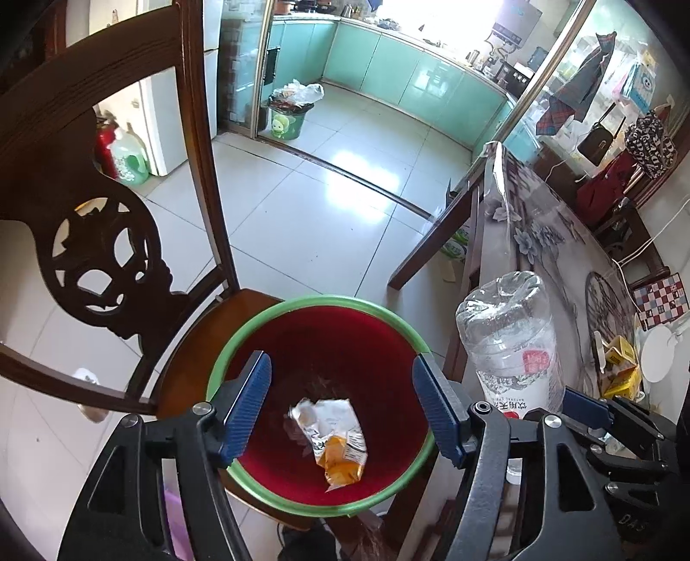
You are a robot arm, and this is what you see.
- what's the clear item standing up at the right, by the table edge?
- a plastic bottle
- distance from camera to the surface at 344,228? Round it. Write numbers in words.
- Four feet.
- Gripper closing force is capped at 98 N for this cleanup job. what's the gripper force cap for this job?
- The closing force is capped at 98 N.
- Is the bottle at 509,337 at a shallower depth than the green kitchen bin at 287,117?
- Yes.
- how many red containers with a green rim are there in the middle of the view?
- just one
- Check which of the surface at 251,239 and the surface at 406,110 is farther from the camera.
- The surface at 406,110.
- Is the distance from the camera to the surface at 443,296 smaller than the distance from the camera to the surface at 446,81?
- Yes.
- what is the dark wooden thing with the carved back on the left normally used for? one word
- sitting
